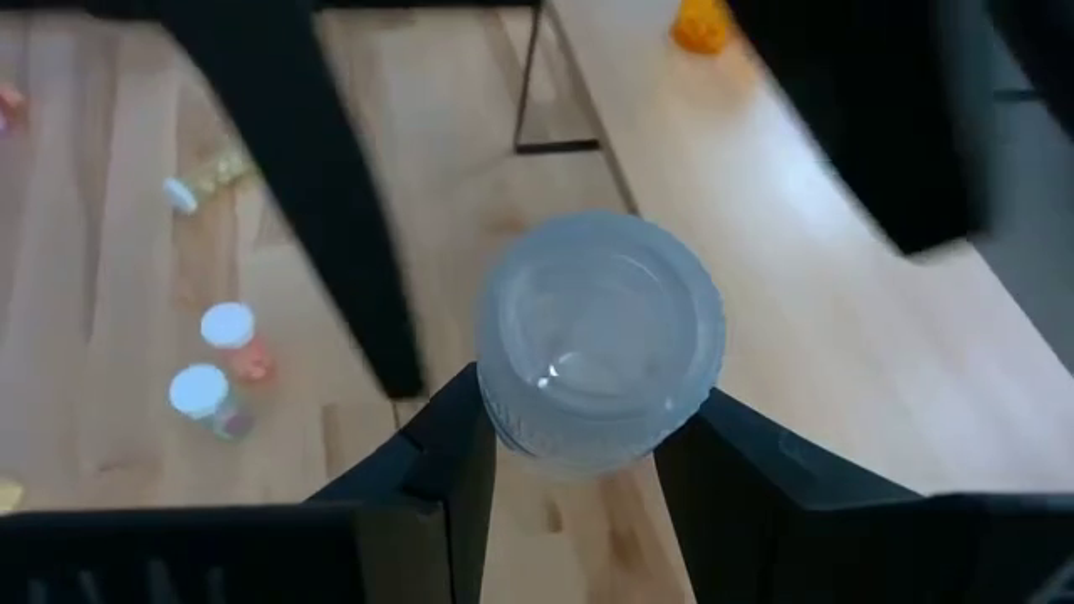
Query: Can you work out the 3D position of the bottle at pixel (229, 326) relative to the camera? Please use x right, y up, z backward and give the numbers in millimeters.
Result: [-167, -16, -297]
